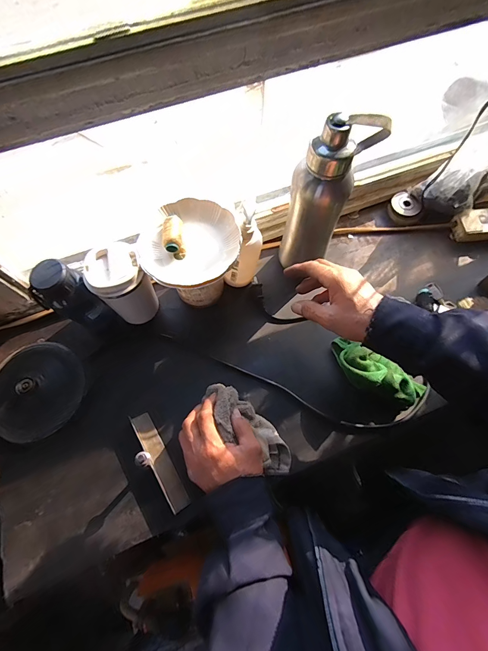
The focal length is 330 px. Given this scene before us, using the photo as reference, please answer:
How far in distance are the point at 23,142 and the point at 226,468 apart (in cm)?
41.1

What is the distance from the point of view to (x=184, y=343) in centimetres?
54.5

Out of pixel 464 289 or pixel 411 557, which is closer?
pixel 411 557

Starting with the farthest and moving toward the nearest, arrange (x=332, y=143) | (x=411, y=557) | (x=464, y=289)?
(x=464, y=289)
(x=332, y=143)
(x=411, y=557)

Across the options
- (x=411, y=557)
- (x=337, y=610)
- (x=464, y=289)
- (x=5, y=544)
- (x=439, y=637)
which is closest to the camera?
(x=439, y=637)

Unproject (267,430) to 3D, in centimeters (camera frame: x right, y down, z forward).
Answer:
(3.3, 15.3, 47.3)

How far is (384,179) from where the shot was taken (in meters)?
0.612

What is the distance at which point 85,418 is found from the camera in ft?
1.582

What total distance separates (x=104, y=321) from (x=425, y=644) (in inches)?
20.40

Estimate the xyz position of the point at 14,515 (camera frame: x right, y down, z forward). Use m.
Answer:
(-0.305, 0.253, 0.433)

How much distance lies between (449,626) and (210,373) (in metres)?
0.385

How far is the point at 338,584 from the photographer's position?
29.5cm

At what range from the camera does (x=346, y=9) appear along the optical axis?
1.036 feet

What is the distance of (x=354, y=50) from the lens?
356mm

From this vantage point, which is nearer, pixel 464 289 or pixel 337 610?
pixel 337 610

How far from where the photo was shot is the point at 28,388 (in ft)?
1.541

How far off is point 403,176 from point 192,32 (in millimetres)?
478

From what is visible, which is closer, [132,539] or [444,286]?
[132,539]

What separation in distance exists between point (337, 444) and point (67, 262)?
0.486m

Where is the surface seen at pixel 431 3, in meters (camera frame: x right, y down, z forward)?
(0.195, -0.336, 0.340)

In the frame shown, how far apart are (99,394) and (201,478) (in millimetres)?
202

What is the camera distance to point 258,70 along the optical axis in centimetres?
33.7

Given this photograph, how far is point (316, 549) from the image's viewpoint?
348mm
